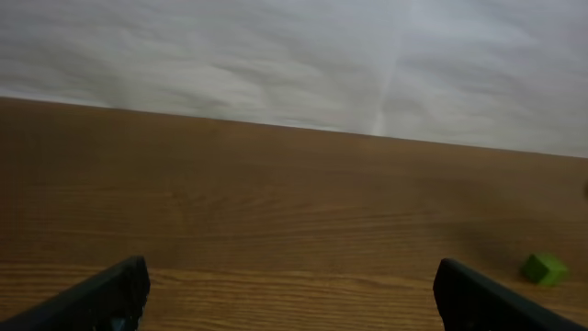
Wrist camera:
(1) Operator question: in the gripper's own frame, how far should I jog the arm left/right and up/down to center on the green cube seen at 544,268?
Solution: 11.2 inches to the right, 7.2 inches down
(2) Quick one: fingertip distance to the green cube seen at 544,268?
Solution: about 15.5 inches
